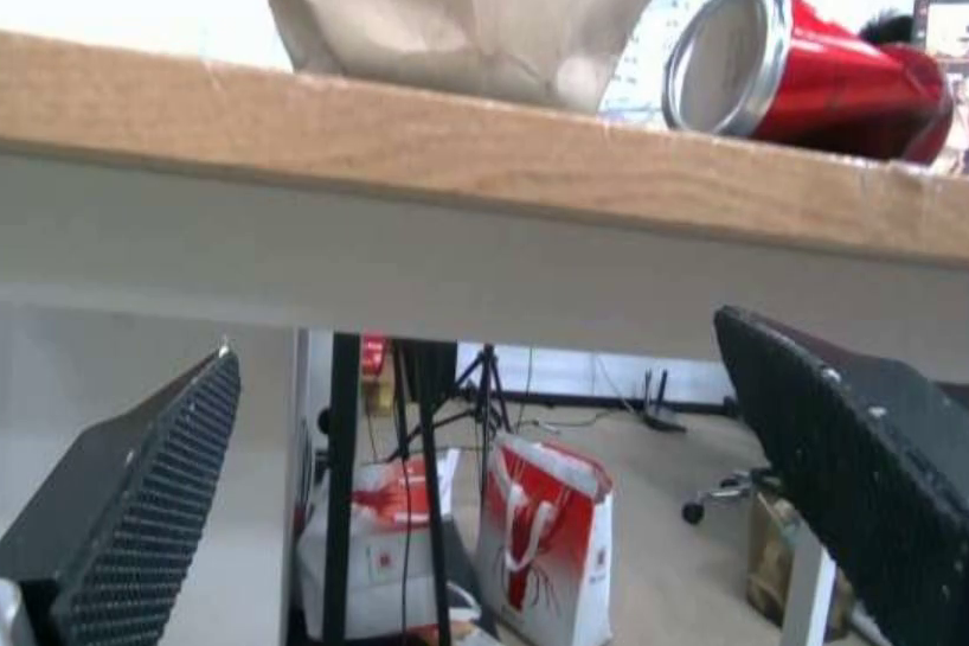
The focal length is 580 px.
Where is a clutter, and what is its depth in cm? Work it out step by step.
Location: (545, 544)
Opposite edges: (478, 549), (612, 555)
Size in the image = sqrt((612 - 478)**2 + (555 - 549)**2) = 134 px
Actual size ~ 31.2 cm
Distance from the camera = focal length * actual size / size in the image = 580 * 31.2 / 134 = 135.0 cm
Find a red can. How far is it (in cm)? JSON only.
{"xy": [763, 70], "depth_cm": 20.4}
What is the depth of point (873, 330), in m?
0.287
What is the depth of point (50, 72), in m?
0.145
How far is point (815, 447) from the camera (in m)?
0.090
